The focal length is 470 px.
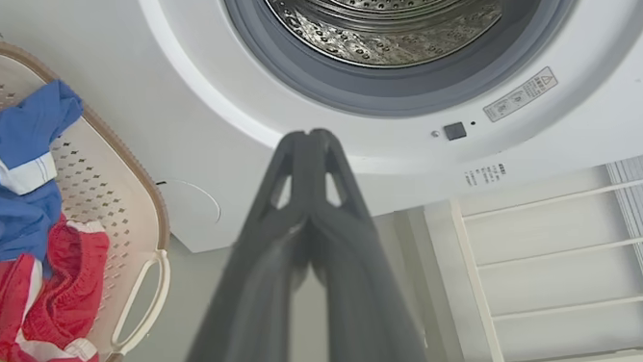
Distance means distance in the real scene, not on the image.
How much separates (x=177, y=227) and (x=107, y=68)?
29.0 cm

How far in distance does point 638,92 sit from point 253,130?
1.396 ft

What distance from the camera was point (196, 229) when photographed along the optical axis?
2.413 ft

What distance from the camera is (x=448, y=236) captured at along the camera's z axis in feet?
6.90

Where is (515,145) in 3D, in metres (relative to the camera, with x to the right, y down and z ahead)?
(0.224, -0.041, 0.543)

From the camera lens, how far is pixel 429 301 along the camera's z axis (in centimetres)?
201.4

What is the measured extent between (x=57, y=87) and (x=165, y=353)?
43.9 centimetres

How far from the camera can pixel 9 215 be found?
0.45 m

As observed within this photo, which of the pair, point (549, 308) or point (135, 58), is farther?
point (549, 308)

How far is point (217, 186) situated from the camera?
0.65 metres

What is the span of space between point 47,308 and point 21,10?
0.30 meters

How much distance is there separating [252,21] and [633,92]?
0.41 metres

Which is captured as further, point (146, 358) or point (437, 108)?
point (146, 358)

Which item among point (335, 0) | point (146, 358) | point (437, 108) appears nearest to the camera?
point (437, 108)

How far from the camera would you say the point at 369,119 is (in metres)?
0.56

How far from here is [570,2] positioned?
42.7 cm

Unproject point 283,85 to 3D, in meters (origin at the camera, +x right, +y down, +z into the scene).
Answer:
(-0.045, -0.110, 0.536)

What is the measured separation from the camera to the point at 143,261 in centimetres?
55.3

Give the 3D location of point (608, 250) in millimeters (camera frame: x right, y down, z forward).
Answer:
(1045, 254, 1743)

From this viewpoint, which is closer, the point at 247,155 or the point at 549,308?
the point at 247,155

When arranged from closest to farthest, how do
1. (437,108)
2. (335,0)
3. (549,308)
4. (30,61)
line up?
(30,61) < (437,108) < (335,0) < (549,308)

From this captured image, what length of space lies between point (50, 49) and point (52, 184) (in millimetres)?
149

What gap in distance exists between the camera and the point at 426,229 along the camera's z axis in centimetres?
212.1
